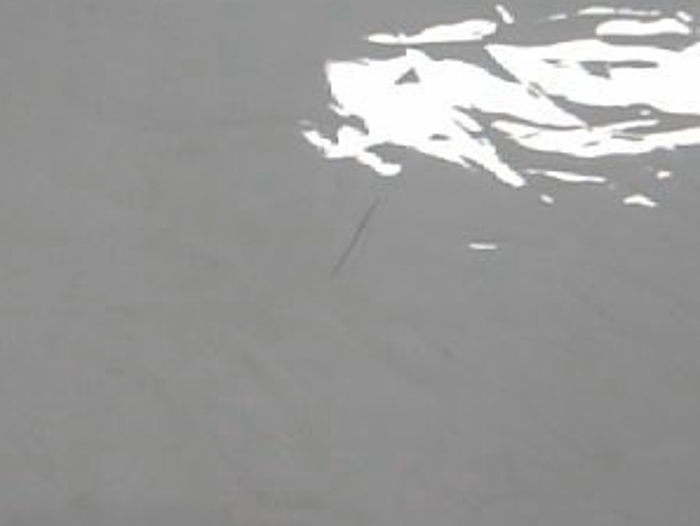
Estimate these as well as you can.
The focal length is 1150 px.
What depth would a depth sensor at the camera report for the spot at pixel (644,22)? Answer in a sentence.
In camera coordinates, the spot at pixel (644,22) has a depth of 8.8 in.
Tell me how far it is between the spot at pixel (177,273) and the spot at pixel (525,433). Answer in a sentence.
Between the spot at pixel (177,273) and the spot at pixel (525,433), the distance is 2.6 in.
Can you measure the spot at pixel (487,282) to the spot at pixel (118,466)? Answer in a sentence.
The estimated distance from the spot at pixel (118,466) to the spot at pixel (487,282) is 2.8 in.
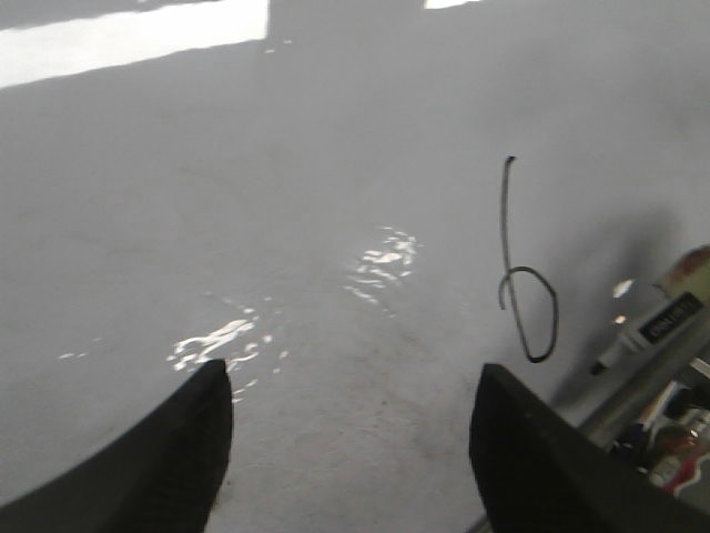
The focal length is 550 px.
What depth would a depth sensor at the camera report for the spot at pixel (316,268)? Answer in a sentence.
In camera coordinates, the spot at pixel (316,268) has a depth of 9.3 in.
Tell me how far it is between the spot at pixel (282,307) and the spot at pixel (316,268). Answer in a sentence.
Between the spot at pixel (282,307) and the spot at pixel (316,268), the distance is 0.9 in.
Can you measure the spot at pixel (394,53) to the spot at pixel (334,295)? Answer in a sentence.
The estimated distance from the spot at pixel (334,295) to the spot at pixel (394,53) is 5.0 in.
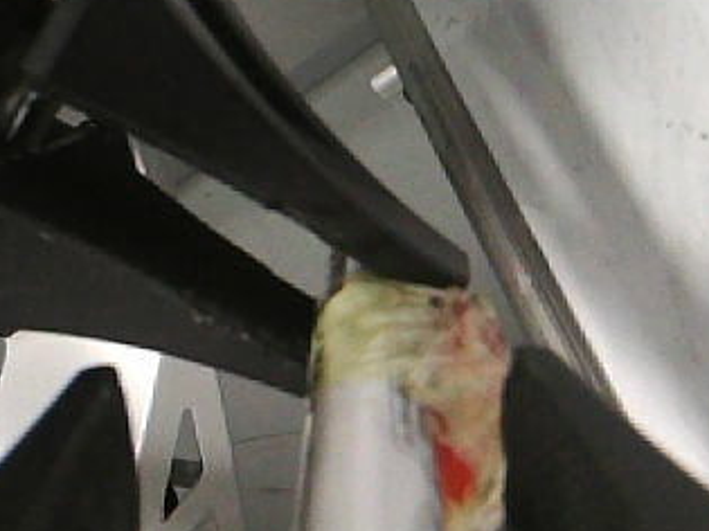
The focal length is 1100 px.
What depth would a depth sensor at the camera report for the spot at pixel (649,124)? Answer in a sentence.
In camera coordinates, the spot at pixel (649,124) has a depth of 8.3 in.
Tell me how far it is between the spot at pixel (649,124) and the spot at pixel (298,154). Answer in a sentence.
Between the spot at pixel (649,124) and the spot at pixel (298,154), the distance is 3.5 in.
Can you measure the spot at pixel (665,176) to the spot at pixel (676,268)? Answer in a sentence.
The estimated distance from the spot at pixel (676,268) to the spot at pixel (665,176) is 0.7 in.
